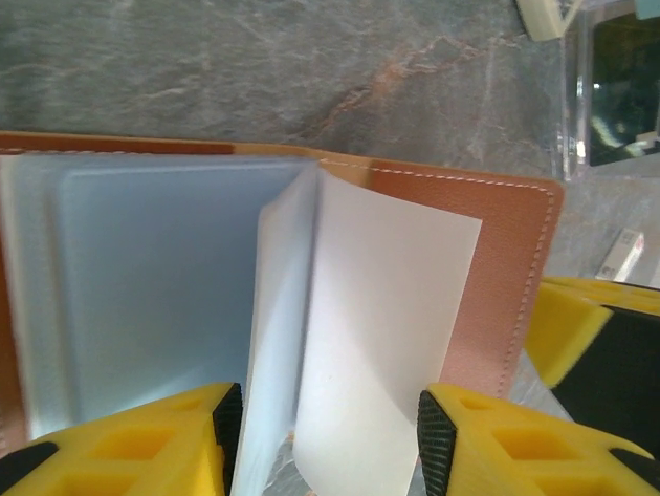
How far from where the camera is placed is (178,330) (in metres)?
0.108

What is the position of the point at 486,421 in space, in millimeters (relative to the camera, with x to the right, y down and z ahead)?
(27, 30, 71)

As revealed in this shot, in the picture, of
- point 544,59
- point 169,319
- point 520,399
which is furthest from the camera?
point 520,399

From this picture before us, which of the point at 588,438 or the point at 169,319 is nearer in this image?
the point at 588,438

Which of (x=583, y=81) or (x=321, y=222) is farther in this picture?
(x=583, y=81)

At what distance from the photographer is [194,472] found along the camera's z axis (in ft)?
0.211

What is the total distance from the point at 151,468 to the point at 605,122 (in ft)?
0.881

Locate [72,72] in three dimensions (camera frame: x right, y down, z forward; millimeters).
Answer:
(-52, -36, 82)

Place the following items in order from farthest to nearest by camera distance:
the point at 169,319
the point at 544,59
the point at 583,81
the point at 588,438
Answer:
the point at 583,81 → the point at 544,59 → the point at 169,319 → the point at 588,438

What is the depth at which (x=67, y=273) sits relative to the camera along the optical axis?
0.287ft

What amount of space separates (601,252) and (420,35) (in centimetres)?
30.6

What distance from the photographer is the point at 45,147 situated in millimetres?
83

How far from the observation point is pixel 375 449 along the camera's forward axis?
11.5cm

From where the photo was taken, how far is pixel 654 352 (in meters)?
0.125

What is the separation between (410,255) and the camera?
0.324 feet

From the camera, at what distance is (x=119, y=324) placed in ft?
0.317

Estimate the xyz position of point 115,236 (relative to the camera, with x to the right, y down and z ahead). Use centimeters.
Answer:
(-4.8, -0.3, 9.1)

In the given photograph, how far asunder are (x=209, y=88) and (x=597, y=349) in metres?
0.142

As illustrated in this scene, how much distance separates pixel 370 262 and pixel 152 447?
0.204 feet

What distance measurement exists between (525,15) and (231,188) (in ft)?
0.485

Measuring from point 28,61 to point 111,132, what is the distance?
0.019m

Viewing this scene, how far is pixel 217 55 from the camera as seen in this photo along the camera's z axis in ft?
0.327

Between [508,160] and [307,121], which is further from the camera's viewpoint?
[508,160]
